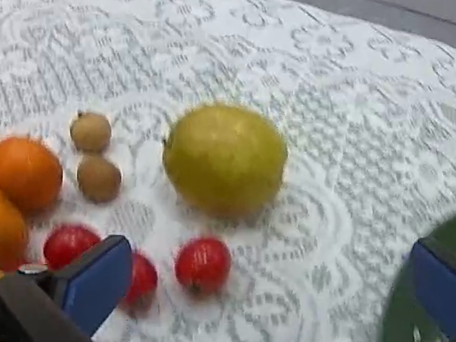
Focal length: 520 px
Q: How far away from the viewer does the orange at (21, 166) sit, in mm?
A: 260 millimeters.
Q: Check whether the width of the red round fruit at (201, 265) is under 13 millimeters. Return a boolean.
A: False
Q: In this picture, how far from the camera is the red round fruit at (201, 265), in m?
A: 0.249 meters.
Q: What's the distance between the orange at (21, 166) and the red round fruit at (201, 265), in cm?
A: 11.3 centimeters.
